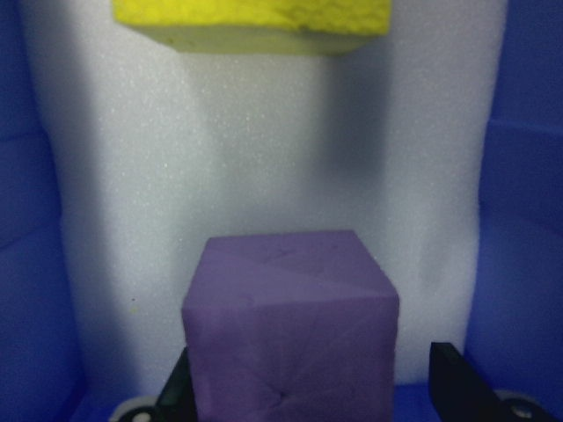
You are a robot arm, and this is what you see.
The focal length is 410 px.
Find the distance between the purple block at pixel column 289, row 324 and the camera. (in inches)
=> 4.3in.
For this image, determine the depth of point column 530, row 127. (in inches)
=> 5.4in.
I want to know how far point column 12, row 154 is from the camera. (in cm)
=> 13.6cm.
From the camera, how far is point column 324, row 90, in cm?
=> 15.3cm.
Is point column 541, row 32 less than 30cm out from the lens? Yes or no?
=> Yes.
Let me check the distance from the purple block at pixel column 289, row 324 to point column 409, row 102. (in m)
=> 0.097m.
